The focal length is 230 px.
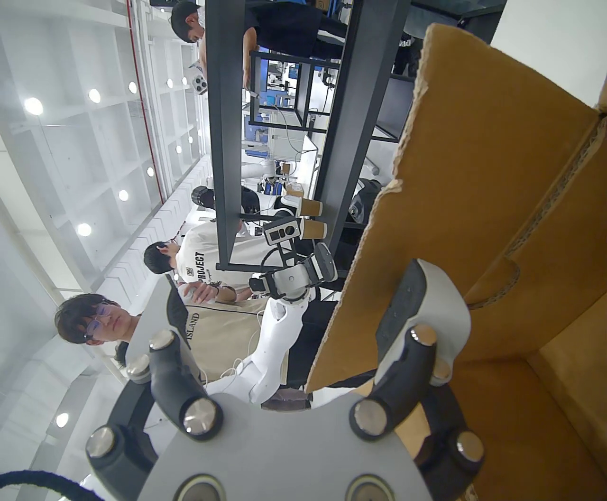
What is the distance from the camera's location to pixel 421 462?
0.207ft

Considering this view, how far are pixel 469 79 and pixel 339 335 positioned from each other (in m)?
0.149

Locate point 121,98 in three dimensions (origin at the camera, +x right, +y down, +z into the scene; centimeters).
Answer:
(-294.6, -268.3, 370.0)

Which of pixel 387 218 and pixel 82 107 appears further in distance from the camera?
pixel 82 107

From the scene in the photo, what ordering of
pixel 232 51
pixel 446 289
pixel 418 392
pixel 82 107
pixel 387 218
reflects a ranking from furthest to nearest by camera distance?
pixel 82 107
pixel 232 51
pixel 387 218
pixel 446 289
pixel 418 392

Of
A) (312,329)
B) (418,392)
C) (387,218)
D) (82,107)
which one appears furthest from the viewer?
(82,107)

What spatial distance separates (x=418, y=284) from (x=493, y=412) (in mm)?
207

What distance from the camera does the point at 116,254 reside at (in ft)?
14.108

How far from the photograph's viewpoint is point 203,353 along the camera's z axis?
789 mm

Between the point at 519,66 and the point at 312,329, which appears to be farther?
the point at 312,329

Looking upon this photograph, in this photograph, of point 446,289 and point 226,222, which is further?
point 226,222

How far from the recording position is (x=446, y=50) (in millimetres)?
74

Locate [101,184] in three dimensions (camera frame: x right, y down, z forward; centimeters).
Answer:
(-325.4, -119.2, 378.0)

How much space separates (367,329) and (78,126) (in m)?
4.812

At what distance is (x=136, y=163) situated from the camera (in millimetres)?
4371

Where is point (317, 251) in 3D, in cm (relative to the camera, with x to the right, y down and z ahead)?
(3.7, -0.1, 35.7)

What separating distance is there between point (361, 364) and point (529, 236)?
140 millimetres

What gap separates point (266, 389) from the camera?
602 mm

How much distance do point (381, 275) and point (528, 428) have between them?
21.7 centimetres

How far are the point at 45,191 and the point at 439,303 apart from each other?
4.435m

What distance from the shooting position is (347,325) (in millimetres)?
149

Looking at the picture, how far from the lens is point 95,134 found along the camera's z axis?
342.6cm

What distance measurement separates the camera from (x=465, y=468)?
56mm
